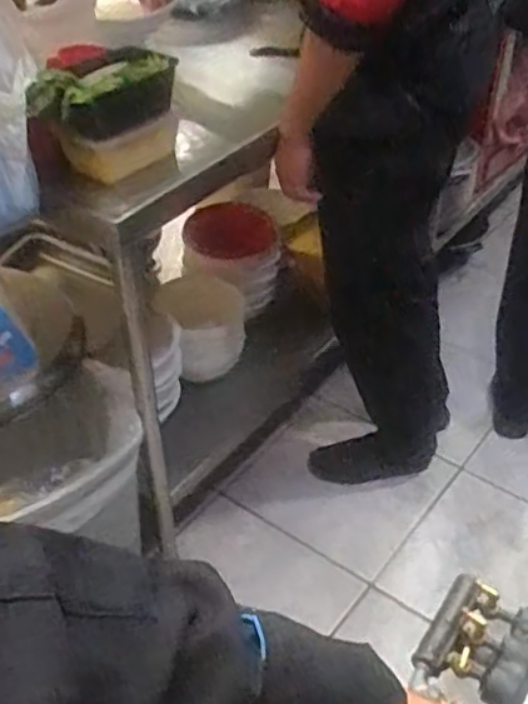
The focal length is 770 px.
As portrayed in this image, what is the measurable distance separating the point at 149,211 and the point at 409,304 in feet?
3.146

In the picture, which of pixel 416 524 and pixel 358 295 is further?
pixel 358 295

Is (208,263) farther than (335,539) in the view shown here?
Yes

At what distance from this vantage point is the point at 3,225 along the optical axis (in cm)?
102.4

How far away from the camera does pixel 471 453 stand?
181.8 centimetres

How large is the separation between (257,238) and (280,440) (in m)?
0.496

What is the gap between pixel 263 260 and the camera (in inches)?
70.87

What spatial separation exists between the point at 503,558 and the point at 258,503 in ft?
1.775

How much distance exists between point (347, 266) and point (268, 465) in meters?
0.505

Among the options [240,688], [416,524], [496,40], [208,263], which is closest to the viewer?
[240,688]

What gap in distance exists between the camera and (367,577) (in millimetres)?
1521

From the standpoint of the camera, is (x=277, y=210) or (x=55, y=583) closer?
(x=55, y=583)

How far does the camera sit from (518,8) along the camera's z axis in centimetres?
144.8

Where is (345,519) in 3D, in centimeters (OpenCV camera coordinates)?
(18.1, 37.2, 168.4)

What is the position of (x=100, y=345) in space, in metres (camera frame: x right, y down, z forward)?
(-0.304, -0.009, 1.434)

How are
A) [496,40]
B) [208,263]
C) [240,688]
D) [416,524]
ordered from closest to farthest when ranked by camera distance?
[240,688], [496,40], [416,524], [208,263]

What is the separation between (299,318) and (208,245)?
284mm

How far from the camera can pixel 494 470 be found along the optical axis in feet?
5.799

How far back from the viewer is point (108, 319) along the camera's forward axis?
1.482m

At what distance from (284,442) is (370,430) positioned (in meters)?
0.205

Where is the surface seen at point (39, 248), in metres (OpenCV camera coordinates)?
(-0.460, -0.209, 1.587)

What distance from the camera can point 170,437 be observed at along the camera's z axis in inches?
65.70

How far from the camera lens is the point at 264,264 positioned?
1.799 m
